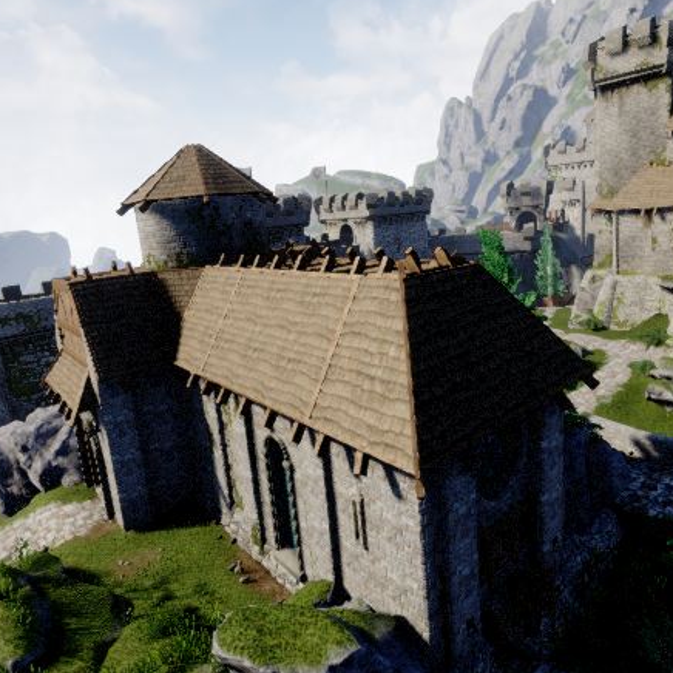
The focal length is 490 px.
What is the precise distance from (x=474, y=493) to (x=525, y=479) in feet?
9.05

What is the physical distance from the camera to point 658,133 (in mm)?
40068

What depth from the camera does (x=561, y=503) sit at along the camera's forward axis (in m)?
13.8

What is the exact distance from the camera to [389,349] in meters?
10.8

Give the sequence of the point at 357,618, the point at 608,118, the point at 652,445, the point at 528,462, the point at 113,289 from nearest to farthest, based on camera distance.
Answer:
the point at 357,618 → the point at 528,462 → the point at 113,289 → the point at 652,445 → the point at 608,118

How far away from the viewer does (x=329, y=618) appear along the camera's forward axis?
9766 mm

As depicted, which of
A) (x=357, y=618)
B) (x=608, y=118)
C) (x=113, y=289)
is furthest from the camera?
(x=608, y=118)

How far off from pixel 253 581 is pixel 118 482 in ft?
20.4

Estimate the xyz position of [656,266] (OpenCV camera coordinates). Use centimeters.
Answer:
(2652, -592, 4010)

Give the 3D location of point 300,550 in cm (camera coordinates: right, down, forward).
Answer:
(-104, 610, 1471)

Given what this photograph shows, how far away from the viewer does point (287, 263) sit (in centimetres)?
1792

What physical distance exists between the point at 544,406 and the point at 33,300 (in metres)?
40.8

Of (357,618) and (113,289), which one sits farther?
(113,289)

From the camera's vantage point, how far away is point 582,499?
50.9 ft

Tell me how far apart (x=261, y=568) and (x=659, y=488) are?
14.3 meters

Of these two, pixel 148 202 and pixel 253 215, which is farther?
pixel 253 215

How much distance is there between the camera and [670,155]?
39.8m

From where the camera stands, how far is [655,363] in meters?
29.6

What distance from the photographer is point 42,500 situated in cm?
2197

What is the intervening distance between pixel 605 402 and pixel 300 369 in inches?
951

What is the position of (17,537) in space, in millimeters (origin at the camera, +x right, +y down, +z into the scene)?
(-12292, 7687, 19871)

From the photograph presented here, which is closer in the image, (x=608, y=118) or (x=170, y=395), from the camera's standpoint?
(x=170, y=395)

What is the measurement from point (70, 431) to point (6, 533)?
4973mm
